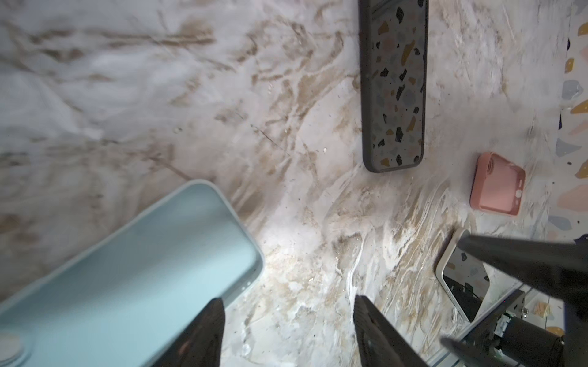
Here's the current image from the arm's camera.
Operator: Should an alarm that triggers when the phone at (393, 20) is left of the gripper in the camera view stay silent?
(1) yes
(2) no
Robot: (1)
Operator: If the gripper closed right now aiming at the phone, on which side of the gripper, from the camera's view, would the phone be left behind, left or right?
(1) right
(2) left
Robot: (1)
